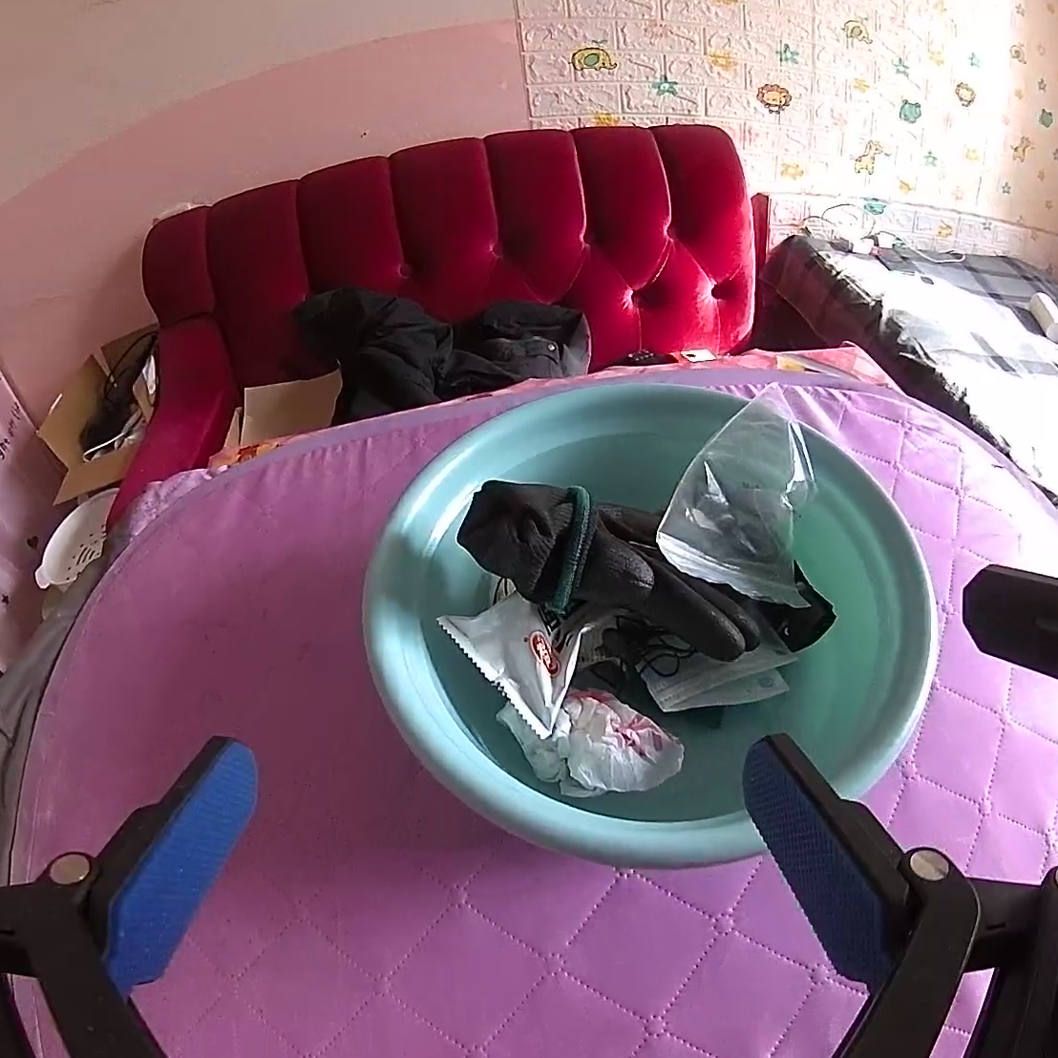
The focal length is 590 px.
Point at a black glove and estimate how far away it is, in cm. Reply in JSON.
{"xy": [523, 535], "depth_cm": 24.6}
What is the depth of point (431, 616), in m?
0.287
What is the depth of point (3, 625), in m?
0.958
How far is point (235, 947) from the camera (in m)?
0.243
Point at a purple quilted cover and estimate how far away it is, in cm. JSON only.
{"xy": [391, 974], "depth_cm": 23.5}
